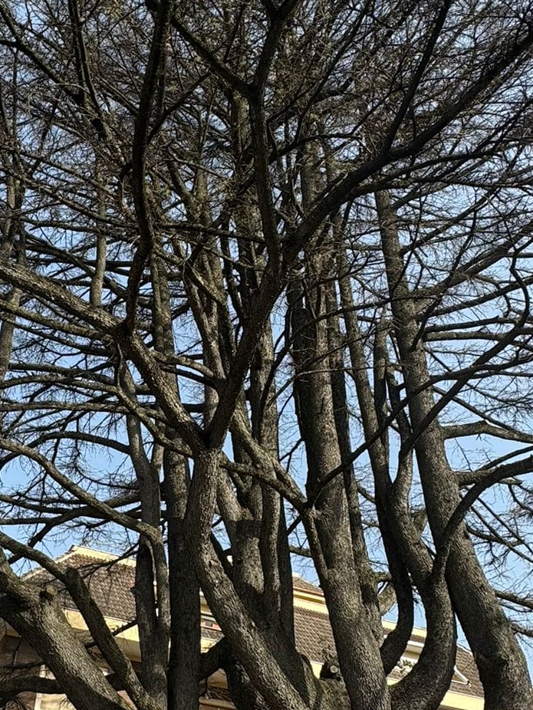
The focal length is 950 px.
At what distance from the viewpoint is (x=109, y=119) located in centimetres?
545

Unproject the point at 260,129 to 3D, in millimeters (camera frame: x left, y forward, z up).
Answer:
(34, 4571, 1089)

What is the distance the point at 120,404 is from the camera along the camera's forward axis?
6.89 meters

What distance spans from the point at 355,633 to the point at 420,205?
3.11 metres

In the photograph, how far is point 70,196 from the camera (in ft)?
21.8

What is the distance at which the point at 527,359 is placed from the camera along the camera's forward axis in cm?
620

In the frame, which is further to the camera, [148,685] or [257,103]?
[148,685]

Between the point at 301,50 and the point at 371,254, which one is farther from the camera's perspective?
the point at 371,254

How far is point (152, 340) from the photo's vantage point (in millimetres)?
7183

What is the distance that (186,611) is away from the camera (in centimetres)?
657

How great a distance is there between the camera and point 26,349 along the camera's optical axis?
8415 mm

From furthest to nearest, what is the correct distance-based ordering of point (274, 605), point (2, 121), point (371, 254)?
point (371, 254) → point (274, 605) → point (2, 121)

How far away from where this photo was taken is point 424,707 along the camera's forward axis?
6558mm

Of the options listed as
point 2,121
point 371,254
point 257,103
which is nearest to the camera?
point 257,103

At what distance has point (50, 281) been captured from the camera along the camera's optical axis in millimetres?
5516

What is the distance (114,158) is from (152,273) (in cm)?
160

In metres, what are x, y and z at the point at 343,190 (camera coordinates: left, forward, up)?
(-0.37, 4.72, 0.81)

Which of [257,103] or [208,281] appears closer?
[257,103]

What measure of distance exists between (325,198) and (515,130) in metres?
1.70

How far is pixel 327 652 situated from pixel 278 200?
3859 mm

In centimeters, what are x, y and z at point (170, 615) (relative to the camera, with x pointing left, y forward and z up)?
(67, 662, -180)

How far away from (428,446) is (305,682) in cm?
203

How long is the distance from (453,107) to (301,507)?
3043 millimetres
